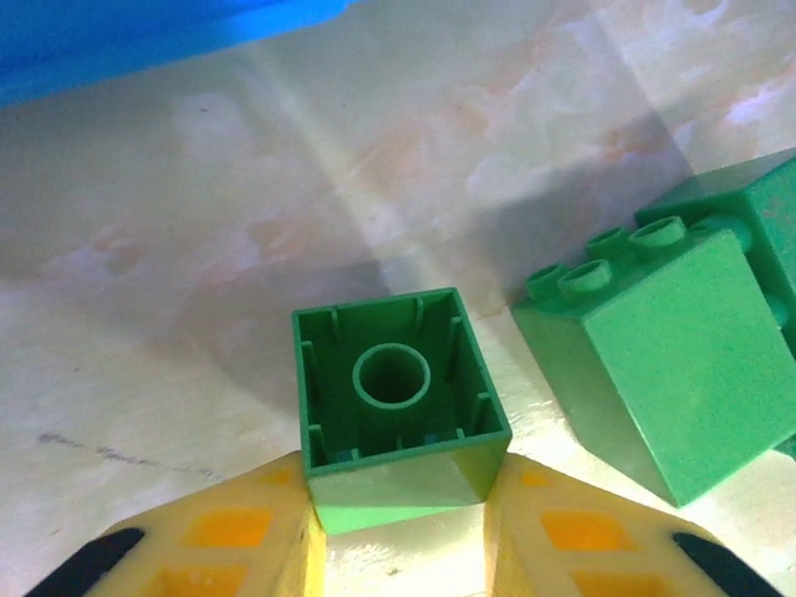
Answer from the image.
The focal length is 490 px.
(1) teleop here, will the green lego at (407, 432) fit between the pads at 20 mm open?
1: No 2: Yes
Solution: 1
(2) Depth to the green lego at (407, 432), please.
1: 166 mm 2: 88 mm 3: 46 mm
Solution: 2
